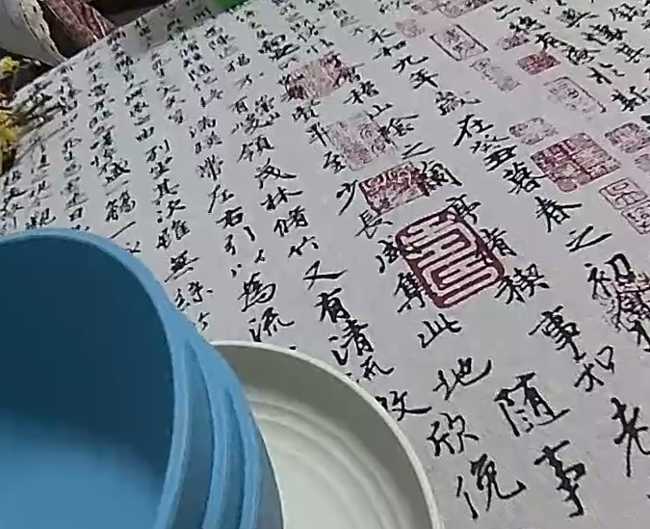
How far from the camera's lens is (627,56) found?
398 mm

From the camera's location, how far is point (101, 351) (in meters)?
0.195

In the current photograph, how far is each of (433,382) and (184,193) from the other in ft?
0.757

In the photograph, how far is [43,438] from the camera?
0.675 ft

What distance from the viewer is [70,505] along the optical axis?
19.8cm

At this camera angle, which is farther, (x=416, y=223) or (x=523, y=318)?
(x=416, y=223)

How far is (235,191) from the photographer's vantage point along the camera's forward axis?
1.414 ft

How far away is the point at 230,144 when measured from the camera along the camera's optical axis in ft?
1.548

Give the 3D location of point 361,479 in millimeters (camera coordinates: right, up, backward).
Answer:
(13, -72, -237)

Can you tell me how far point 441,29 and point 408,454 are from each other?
0.357m

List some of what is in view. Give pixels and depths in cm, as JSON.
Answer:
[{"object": "table", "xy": [614, 340], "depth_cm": 27.1}, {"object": "white plate", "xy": [359, 504], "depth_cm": 23.3}]

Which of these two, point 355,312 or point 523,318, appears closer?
point 523,318

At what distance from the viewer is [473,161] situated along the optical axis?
0.374 metres

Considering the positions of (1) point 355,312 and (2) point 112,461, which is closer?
(2) point 112,461

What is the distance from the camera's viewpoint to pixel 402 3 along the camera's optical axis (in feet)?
1.752

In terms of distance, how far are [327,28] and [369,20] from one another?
0.112 feet

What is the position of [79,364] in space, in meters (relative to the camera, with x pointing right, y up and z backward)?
(-0.072, -0.028, -0.201)

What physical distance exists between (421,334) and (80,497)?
16.3 cm
